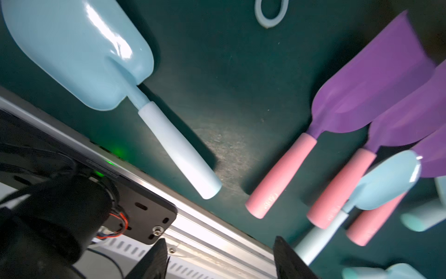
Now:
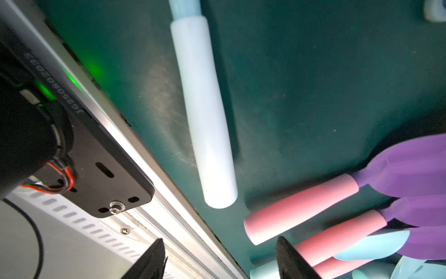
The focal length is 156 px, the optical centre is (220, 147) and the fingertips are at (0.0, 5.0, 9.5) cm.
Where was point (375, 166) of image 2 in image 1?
[319, 116]
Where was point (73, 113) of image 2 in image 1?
[114, 179]
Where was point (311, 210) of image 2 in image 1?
[288, 173]
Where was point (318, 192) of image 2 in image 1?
[288, 157]
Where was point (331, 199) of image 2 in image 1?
[300, 158]
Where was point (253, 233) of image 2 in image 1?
[254, 210]
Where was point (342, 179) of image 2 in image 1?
[301, 139]
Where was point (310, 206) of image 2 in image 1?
[287, 170]
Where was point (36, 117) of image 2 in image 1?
[98, 188]
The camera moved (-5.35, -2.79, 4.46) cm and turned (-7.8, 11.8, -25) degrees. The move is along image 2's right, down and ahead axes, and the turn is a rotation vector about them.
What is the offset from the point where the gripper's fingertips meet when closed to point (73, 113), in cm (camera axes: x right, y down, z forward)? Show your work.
Match in image 1: (114, 179)
Lens distortion: small, but non-square pixels can throw off triangulation
Depth: about 9.6 cm
Right of the camera = (x - centre x) * depth / focal length = (73 - 220) * 9.6 / 156 = -9.0 cm
Down from the camera = (y - centre y) * depth / focal length = (113 - 147) * 9.6 / 156 = -2.1 cm
Offset = (right, down, depth) - fingertips = (-9.0, -2.1, 9.6) - (0.0, 5.0, 9.5) = (-9.0, -7.1, 0.1) cm
Between the fingers? no
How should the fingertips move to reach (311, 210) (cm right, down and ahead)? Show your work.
Match in image 1: (288, 173)
Lens distortion: small
Without the rotation = (288, 173) rotated by (7.8, -11.8, 25) degrees = (241, 169)
Disparity in x = 241 - 311 = -70 px
Pixels from centre = 241 - 220 = 21 px
Depth = (focal length * move right - pixels from centre * move ahead) / disparity = (156 * (-5.35) - 21 * 4.46) / (-70) = (-834.6 - 93.66) / (-70) = -928.26 / (-70) = 13.3 cm
Right of the camera: about 7.7 cm
Down from the camera: about 4.9 cm
Offset = (right, down, depth) - fingertips = (7.7, 4.9, 13.3) - (0.0, 5.0, 9.5) = (7.7, -0.1, 3.8) cm
Between the fingers? no
